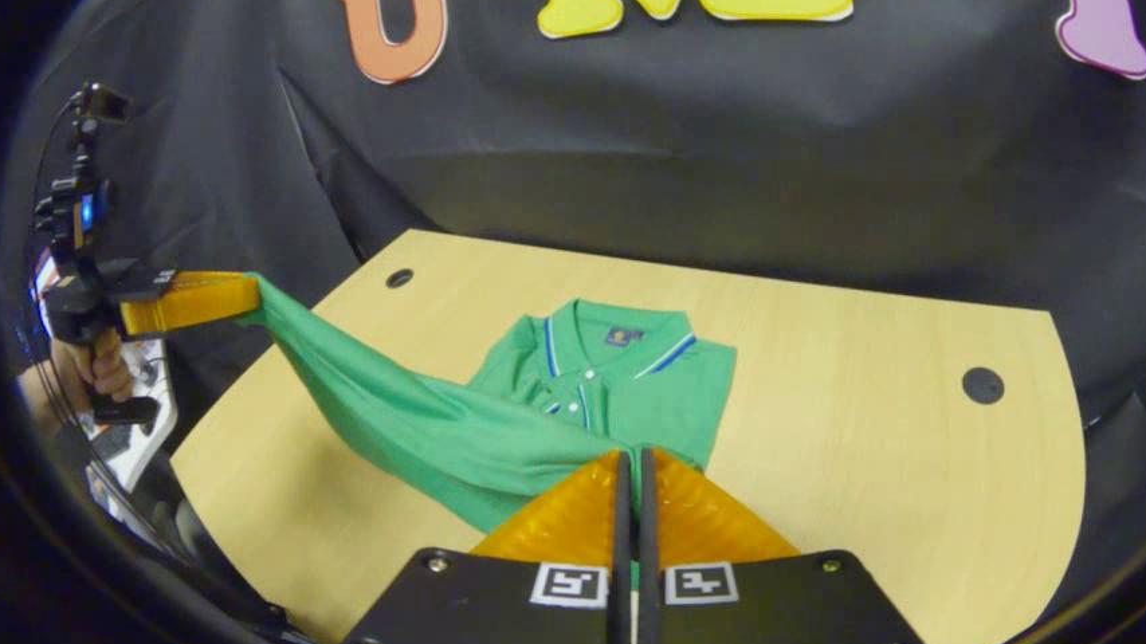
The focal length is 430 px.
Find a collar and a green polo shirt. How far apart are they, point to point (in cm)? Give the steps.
Collar: at (667, 338), depth ≈ 47.8 cm
Green polo shirt: at (613, 368), depth ≈ 45.1 cm
Difference across the image ≈ 6.8 cm
Depth difference = 47.8 - 45.1 = 2.7 cm
Total distance = sqrt(difference across the image^2 + depth difference^2) = sqrt(6.8^2 + 2.7^2) = 7.3 cm
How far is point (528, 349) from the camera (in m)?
0.483
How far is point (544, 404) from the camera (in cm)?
41.4
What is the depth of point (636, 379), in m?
0.435
